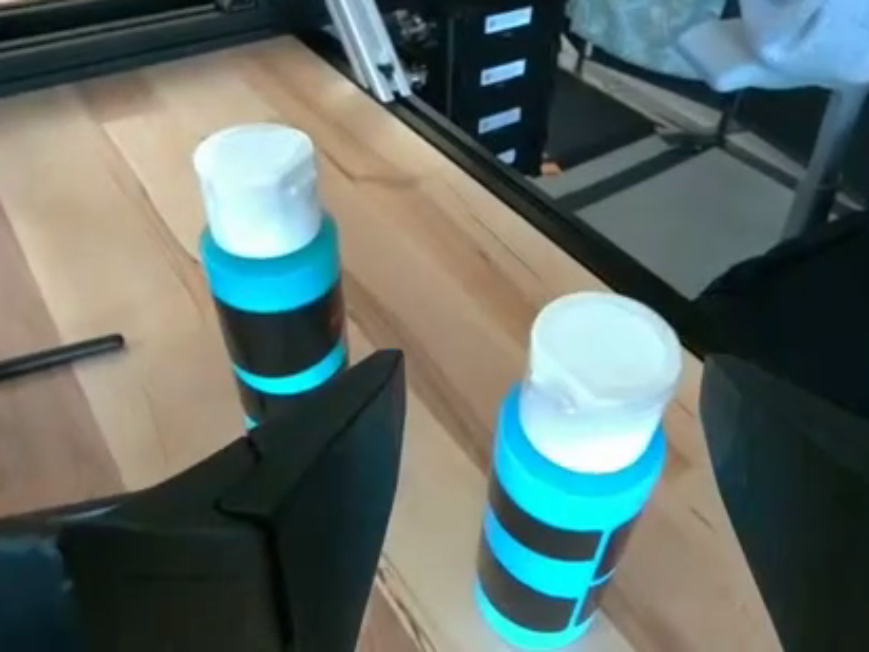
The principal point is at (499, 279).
**What is the vector from the point where the gripper's fingertips close together to the white-capped blue bottle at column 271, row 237? Camera axes: x right, y down, z forward. Unit: centimetres.**
[-6.3, -2.8, 4.9]

